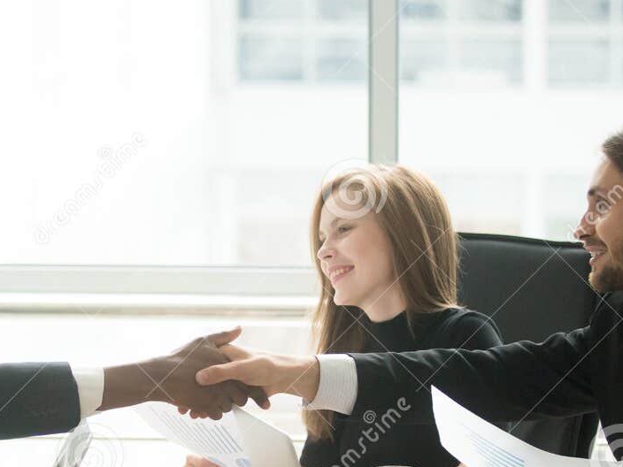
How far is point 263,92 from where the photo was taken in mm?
4453

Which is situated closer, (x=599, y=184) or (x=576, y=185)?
(x=599, y=184)

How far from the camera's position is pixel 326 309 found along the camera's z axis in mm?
2926

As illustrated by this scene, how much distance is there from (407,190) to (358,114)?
1.47 meters

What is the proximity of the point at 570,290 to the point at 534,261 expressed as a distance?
0.10 m

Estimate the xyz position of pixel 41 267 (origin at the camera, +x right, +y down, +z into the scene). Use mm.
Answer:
(-783, 97, 4215)

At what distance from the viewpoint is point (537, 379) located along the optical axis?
2.60m

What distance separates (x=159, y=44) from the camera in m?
4.45

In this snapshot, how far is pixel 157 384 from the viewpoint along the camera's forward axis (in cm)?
251

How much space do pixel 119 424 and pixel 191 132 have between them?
95cm

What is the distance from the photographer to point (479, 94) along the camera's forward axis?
14.4 ft

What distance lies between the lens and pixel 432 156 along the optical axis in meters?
4.35

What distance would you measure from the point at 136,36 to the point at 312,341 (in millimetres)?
1768

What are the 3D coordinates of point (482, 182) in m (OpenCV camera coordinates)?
(0.51, -0.15, 4.40)

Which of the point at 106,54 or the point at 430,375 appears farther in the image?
the point at 106,54

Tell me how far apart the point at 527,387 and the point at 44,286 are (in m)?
1.94

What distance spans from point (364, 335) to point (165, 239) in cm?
162

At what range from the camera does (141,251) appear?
14.4 ft

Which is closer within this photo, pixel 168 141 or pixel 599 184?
pixel 599 184

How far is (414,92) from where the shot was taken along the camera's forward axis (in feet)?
14.1

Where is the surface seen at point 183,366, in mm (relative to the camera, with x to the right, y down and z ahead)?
(-223, 232, 2543)
